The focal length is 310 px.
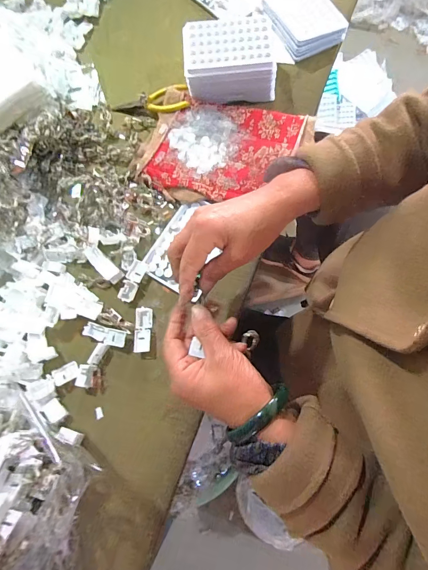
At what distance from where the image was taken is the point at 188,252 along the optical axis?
0.931ft

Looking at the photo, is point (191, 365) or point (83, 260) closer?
point (191, 365)

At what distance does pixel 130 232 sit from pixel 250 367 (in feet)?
0.838

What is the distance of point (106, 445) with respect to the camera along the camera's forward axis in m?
0.392

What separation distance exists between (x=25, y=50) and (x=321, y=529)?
734 mm

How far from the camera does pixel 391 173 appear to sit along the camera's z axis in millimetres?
272

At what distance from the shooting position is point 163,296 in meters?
0.429

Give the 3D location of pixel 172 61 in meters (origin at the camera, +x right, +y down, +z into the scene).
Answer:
(-0.064, -0.373, 0.496)

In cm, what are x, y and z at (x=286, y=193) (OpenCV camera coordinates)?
(7.1, -8.9, 28.0)

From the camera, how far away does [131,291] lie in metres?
0.424

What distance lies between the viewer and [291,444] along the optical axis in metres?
0.258

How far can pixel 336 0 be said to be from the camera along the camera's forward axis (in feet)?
1.522

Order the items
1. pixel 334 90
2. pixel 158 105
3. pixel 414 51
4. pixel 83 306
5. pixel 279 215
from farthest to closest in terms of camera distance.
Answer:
pixel 414 51 > pixel 334 90 > pixel 158 105 > pixel 83 306 > pixel 279 215

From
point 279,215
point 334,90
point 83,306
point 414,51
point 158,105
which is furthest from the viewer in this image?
point 414,51

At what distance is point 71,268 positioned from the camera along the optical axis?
0.441 m

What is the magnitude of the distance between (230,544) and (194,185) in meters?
1.265

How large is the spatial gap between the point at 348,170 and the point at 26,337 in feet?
1.367

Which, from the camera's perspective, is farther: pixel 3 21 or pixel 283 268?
pixel 283 268

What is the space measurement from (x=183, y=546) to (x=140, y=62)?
132.6cm

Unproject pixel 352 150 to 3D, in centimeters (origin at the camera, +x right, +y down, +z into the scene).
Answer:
(13.2, -12.9, 26.8)

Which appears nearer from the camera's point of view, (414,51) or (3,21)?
(3,21)

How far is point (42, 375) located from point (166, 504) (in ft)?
0.690

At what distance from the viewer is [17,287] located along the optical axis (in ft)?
1.371
